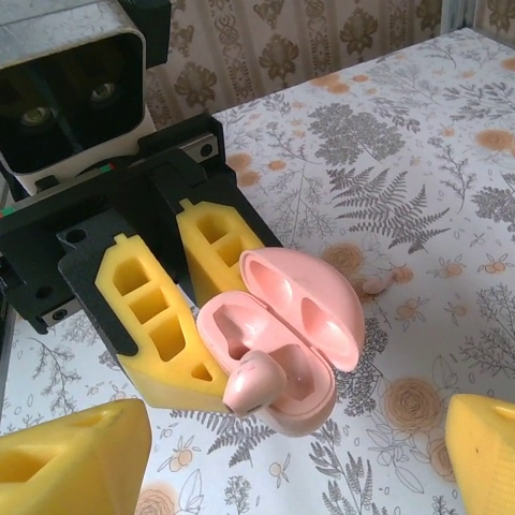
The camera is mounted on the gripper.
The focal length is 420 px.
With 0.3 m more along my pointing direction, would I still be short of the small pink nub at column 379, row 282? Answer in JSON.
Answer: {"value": false}
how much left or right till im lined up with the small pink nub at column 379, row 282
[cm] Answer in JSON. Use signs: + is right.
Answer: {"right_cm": 7.6}
